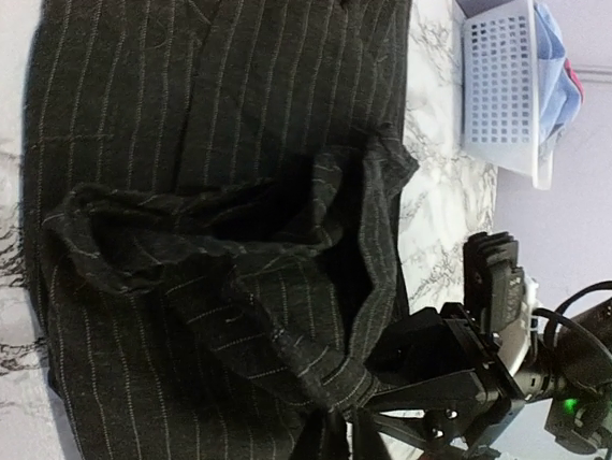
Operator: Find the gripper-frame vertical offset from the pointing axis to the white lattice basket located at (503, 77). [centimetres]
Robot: Up by 10.2 centimetres.
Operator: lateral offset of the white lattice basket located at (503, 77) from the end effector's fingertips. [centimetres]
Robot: Right by 19.9 centimetres.
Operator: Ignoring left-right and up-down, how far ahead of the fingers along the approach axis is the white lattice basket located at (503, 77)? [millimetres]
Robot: Approximately 364 millimetres.
